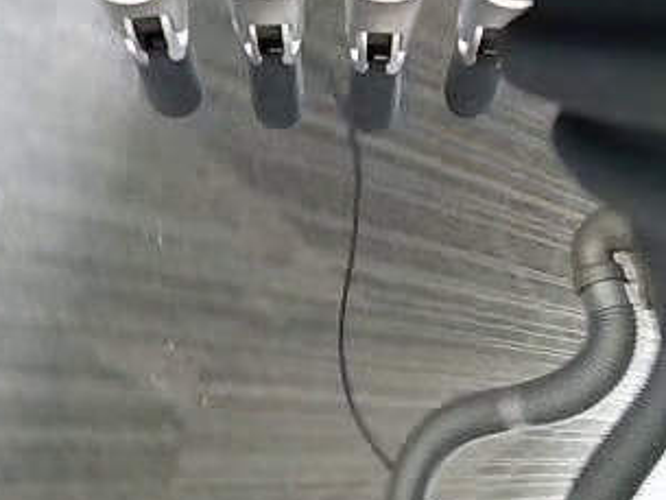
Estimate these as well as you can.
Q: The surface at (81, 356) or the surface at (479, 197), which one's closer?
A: Comparing how far the surface at (479, 197) and the surface at (81, 356) are from the camera, the nearer is the surface at (81, 356).
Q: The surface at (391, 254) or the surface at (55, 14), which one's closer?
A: Comparing how far the surface at (55, 14) and the surface at (391, 254) are from the camera, the nearer is the surface at (55, 14).
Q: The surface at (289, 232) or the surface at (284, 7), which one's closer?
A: Comparing how far the surface at (284, 7) and the surface at (289, 232) are from the camera, the nearer is the surface at (284, 7).
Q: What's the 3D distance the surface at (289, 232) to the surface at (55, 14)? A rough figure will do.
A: The surface at (289, 232) and the surface at (55, 14) are 313 mm apart.
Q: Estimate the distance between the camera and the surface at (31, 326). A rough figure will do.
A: The z-distance from the camera to the surface at (31, 326) is 657 mm.
